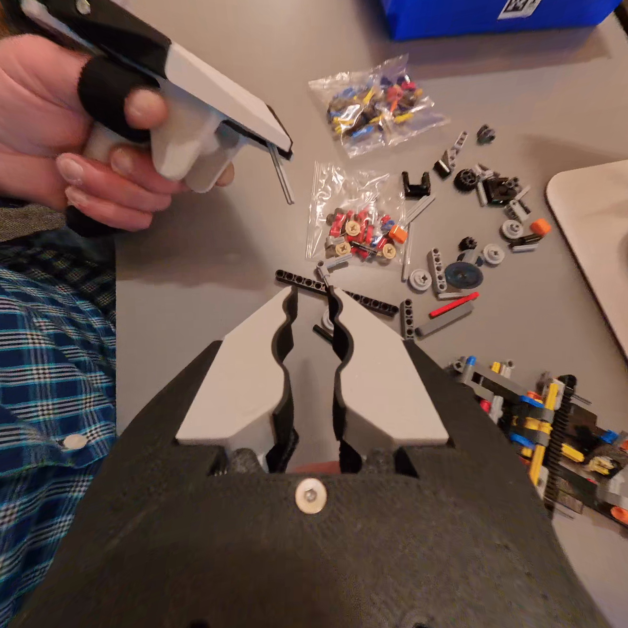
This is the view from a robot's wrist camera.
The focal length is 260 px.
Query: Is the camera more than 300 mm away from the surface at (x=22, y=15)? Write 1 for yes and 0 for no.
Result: 0
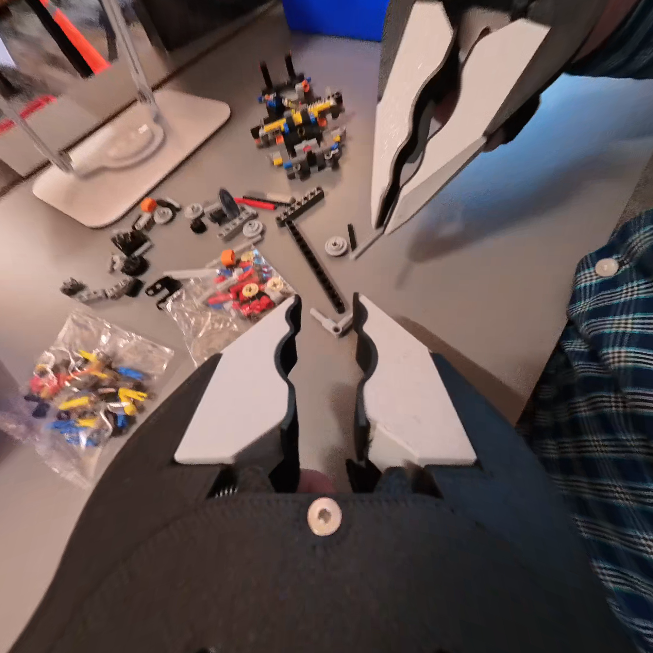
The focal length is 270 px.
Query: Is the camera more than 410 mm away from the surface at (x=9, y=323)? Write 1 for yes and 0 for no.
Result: 0
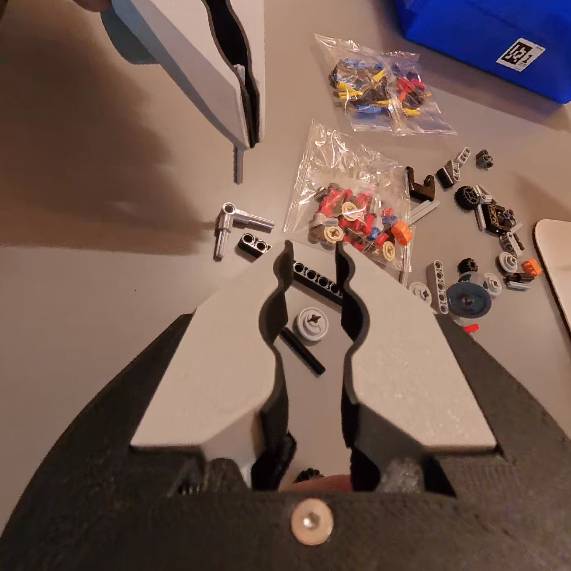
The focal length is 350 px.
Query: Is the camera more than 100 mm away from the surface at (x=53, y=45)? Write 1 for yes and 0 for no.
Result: 1
